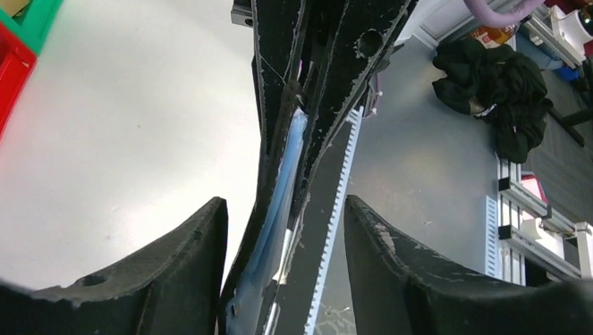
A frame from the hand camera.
(1) Let me know the depth of point (x=573, y=134).
Solution: about 337.0 cm
(2) How long would a straight line from point (x=235, y=17) to point (x=352, y=49) be?
Solution: about 8.6 cm
(3) what depth is point (x=235, y=17) at
Solution: about 18.9 cm
(4) Between point (x=352, y=49) and point (x=99, y=22), which is at greater depth?
Solution: point (x=99, y=22)
(5) I'd like the distance from the camera to point (x=45, y=97).
Solution: about 41.1 cm
(6) Which one is closer up, point (x=336, y=198) or point (x=66, y=88)?
Solution: point (x=66, y=88)
